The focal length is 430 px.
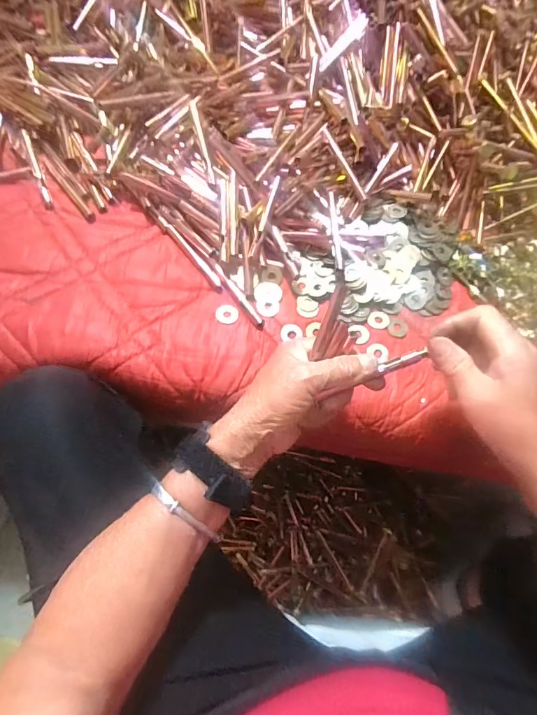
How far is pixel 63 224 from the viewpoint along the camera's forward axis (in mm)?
456

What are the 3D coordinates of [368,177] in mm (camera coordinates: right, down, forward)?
(108, -194, 467)

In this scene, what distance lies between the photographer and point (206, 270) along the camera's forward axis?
1.451 ft

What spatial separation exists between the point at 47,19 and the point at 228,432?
0.564 meters

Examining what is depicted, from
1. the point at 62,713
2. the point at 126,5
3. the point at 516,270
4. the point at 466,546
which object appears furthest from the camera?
the point at 466,546

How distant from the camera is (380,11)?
484 mm

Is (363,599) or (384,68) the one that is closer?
(384,68)

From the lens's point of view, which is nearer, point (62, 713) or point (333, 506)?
point (62, 713)

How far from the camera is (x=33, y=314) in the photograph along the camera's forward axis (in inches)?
16.18

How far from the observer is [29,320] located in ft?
1.335

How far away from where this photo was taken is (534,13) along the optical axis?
0.572 metres

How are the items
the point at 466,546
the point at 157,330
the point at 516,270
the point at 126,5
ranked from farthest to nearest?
the point at 466,546 > the point at 126,5 > the point at 516,270 > the point at 157,330

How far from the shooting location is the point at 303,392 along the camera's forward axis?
0.310 metres

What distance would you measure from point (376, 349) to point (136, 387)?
0.235 m

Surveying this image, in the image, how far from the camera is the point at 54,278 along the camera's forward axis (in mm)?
431

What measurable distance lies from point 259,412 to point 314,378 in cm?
4.8

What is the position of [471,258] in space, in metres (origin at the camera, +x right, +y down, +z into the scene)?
(0.219, -0.107, 0.466)

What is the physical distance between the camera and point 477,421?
1.004 ft

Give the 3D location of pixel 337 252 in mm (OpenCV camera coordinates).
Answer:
(69, -105, 434)

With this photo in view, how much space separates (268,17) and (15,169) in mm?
366

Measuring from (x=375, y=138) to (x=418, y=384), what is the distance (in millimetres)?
267

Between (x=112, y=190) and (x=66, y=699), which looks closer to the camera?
(x=66, y=699)

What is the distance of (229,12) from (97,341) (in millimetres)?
437
